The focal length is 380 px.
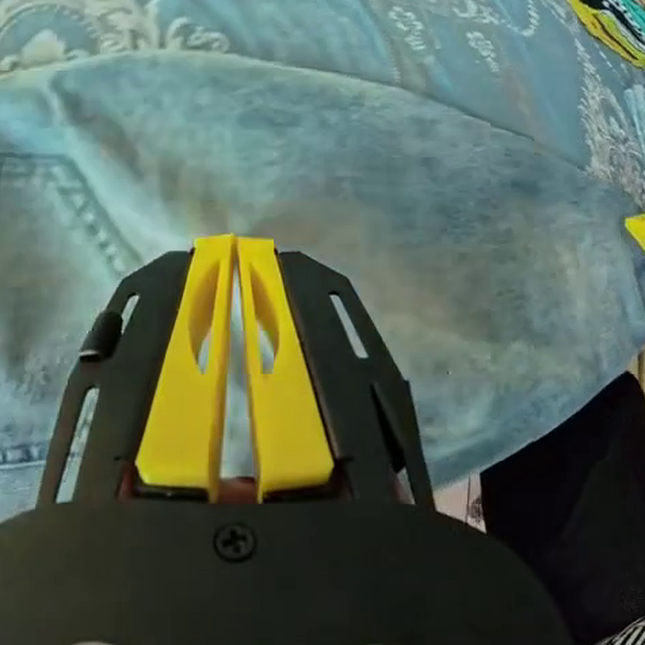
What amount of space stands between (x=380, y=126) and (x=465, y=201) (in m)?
0.113

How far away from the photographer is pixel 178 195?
22.9cm

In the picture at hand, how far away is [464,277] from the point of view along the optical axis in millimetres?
348

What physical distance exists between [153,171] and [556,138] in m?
0.537

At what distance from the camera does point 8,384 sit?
19.3 cm

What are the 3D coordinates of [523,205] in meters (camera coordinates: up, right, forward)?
(0.120, 0.232, 0.394)

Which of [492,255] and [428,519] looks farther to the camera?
[492,255]

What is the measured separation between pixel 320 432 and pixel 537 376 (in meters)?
0.393

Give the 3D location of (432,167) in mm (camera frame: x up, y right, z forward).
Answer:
(138, 107, 332)

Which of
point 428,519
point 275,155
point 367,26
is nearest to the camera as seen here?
point 428,519

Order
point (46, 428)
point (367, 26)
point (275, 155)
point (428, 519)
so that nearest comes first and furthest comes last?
point (428, 519) < point (46, 428) < point (275, 155) < point (367, 26)

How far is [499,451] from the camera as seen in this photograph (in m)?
0.362

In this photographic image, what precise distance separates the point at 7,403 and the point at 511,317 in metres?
0.439

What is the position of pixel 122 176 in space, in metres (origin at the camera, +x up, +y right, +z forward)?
(0.094, -0.129, 0.213)

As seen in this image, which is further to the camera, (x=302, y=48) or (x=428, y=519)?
(x=302, y=48)

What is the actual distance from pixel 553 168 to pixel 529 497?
0.447 meters

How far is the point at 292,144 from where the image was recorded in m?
0.272

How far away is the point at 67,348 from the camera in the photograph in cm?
21.3

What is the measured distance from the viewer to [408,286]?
12.58 inches

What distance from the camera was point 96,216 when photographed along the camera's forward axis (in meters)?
0.215

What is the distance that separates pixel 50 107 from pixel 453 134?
348 millimetres

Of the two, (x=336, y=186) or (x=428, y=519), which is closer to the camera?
(x=428, y=519)

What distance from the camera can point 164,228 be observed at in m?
0.231
